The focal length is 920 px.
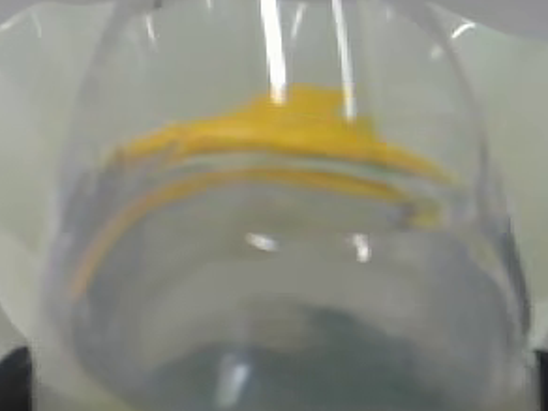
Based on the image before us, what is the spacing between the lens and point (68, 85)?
30.5 cm

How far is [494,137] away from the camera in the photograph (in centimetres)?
30.3

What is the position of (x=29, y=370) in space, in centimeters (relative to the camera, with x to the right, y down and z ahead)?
(-2.9, 1.9, 11.0)

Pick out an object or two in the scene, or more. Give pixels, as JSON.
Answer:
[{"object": "mango", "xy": [286, 128]}, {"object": "bottle", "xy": [286, 374]}]

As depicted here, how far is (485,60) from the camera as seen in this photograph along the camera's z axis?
31.1cm

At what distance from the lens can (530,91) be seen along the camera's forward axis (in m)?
0.296

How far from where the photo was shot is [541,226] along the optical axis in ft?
0.907

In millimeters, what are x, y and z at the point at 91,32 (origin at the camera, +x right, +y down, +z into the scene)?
(-62, -59, 312)

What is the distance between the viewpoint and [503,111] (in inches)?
11.89

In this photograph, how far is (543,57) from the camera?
0.296 meters

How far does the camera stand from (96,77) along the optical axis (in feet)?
1.030
